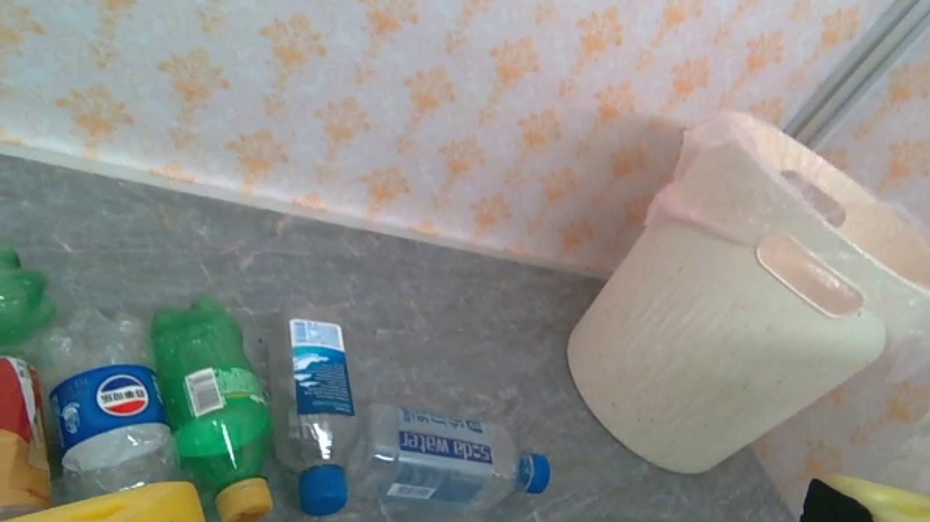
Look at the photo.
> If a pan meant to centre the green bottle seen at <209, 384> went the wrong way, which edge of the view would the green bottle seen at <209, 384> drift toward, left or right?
Left
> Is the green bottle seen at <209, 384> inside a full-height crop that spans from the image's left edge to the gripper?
Yes
